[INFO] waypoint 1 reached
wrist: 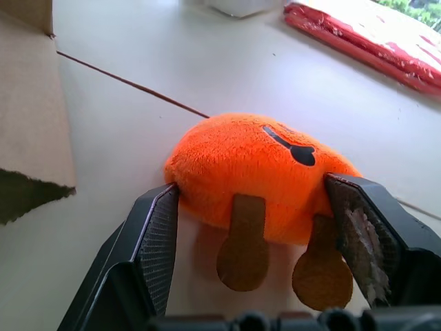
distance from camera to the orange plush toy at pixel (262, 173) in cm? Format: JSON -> {"estimate_cm": 9.6}
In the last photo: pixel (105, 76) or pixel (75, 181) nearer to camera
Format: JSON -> {"estimate": "pixel (75, 181)"}
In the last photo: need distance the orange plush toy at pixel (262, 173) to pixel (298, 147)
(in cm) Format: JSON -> {"estimate_cm": 2.0}
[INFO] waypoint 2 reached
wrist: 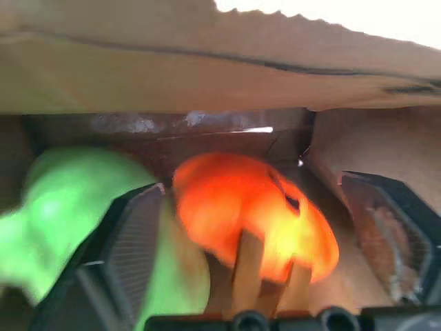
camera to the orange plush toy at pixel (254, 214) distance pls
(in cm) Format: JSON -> {"estimate_cm": 13.8}
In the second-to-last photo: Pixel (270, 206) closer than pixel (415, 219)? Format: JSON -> {"estimate": false}
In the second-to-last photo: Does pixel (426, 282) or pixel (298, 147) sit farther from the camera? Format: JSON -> {"estimate": "pixel (298, 147)"}
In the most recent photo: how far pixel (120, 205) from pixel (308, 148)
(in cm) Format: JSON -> {"estimate_cm": 20.8}
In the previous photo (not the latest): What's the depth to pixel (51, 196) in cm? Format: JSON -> {"estimate_cm": 10.4}
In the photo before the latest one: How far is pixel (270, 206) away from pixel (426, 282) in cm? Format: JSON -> {"estimate_cm": 4.8}
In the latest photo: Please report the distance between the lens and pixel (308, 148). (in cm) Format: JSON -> {"estimate_cm": 25.5}
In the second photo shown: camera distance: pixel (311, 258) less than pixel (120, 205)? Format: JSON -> {"estimate": false}
